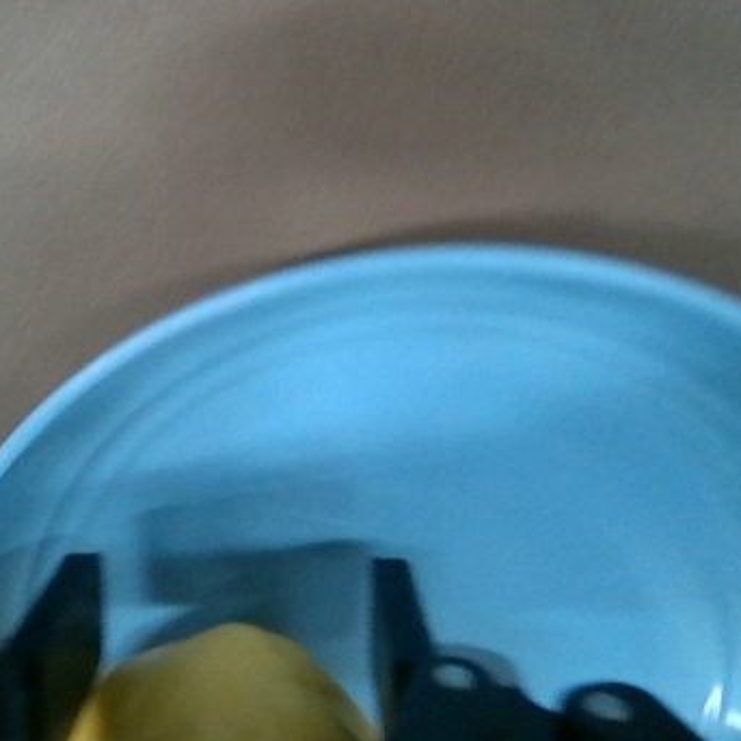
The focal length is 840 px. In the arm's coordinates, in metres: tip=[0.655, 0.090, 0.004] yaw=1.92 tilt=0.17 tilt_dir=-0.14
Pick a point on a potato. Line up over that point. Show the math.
Potato: pixel (212, 726)
Spot straight below the gripper: (239, 601)
Offset right in the image ≈ -0.001 m
Offset up in the image ≈ -0.003 m
Image right, in the arm's axes = (cos(yaw), sin(yaw)) = (cos(1.92), sin(1.92)) = (-0.342, 0.940)
Image up, in the arm's axes = (-sin(yaw), cos(yaw)) = (-0.940, -0.342)
Move = offset right × image right + offset up × image up = -0.001 × (-0.342, 0.940) + (-0.003) × (-0.940, -0.342) = (0.003, 0.000) m
Target = tip + move = (0.655, 0.090) + (0.003, 0.000) = (0.658, 0.090) m
Length of the move = √(0.003² + 0.000²) = 0.003 m
Lined up before moving (within 0.02 m)? 0.003 < 0.02, so yes
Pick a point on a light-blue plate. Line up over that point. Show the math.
Light-blue plate: pixel (571, 446)
Spot straight below the gripper: (239, 601)
Offset right in the image ≈ 0.062 m
Offset up in the image ≈ 0.033 m
Image right, in the arm's axes = (cos(yaw), sin(yaw)) = (cos(1.92), sin(1.92)) = (-0.342, 0.940)
Image up, in the arm's axes = (-sin(yaw), cos(yaw)) = (-0.940, -0.342)
Move = offset right × image right + offset up × image up = 0.062 × (-0.342, 0.940) + 0.033 × (-0.940, -0.342) = (-0.052, 0.047) m
Target = tip + move = (0.655, 0.090) + (-0.052, 0.047) = (0.603, 0.137) m
Length of the move = √((-0.052)² + 0.047²) = 0.070 m
Lined up before moving (within 0.02 m)? 0.070 ≥ 0.02, so no
